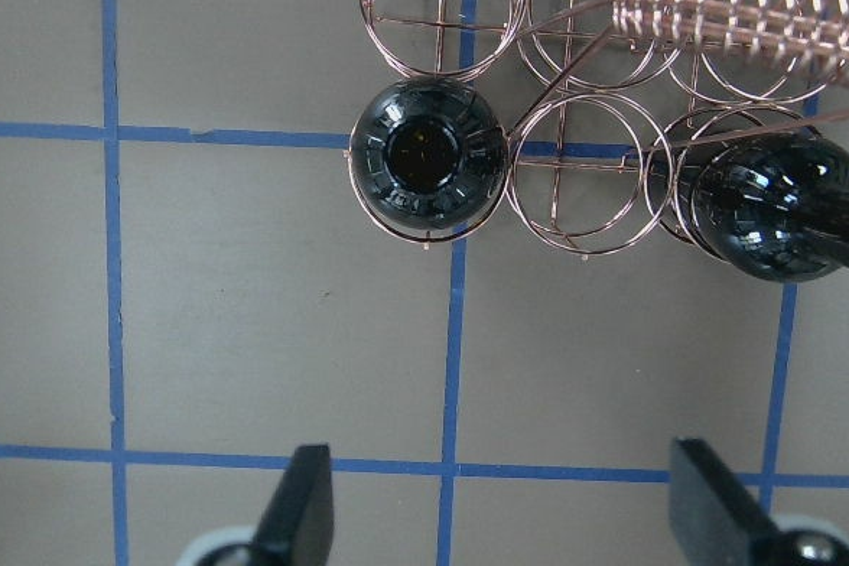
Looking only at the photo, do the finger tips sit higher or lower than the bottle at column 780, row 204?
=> The finger tips are lower in the photo.
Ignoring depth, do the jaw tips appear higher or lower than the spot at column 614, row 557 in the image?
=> The jaw tips are higher in the image.
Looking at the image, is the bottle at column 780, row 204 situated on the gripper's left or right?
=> My answer: right.
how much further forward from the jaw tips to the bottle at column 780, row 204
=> Approx. 134 millimetres.
